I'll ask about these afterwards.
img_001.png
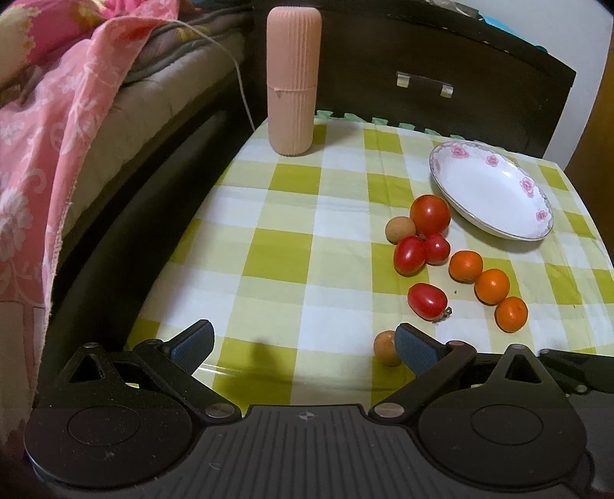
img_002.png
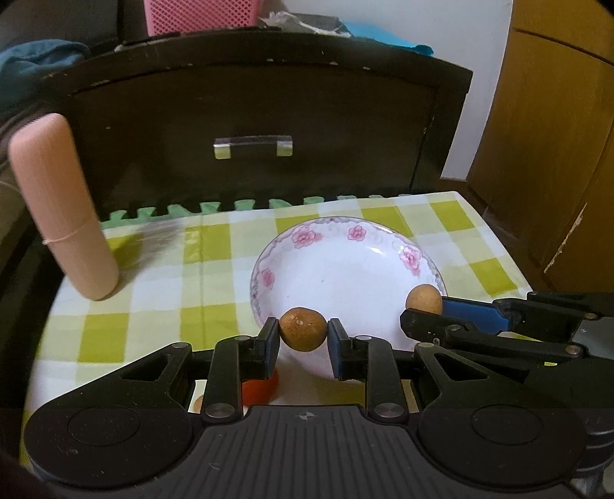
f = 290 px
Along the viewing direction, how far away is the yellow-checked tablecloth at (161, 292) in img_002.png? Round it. 27 centimetres
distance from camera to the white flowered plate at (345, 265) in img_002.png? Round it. 30 centimetres
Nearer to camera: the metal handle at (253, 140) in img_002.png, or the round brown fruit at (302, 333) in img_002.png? the round brown fruit
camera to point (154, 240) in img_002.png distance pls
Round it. 31 centimetres
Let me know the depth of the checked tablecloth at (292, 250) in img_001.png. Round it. 26 centimetres
